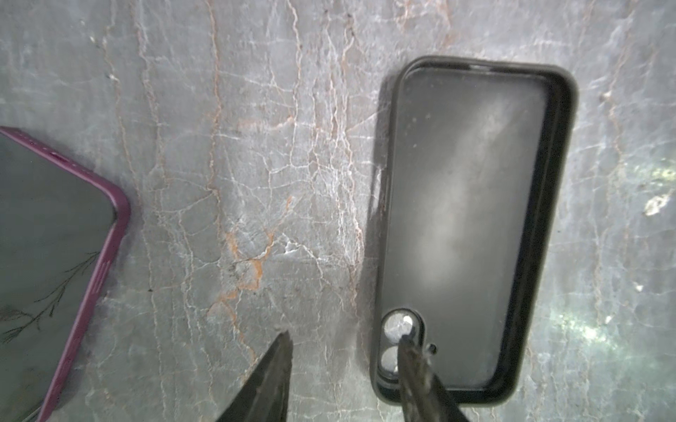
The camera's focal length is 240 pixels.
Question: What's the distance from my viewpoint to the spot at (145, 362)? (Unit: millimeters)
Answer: 131 mm.

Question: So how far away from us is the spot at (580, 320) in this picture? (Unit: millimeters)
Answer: 121 mm.

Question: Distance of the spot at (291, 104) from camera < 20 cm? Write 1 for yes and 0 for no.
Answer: 1

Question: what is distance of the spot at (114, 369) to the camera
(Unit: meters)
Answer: 0.132 m.

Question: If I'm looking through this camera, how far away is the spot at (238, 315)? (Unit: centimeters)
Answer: 12.5 cm.

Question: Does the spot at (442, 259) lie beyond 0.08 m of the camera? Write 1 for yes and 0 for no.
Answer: 1

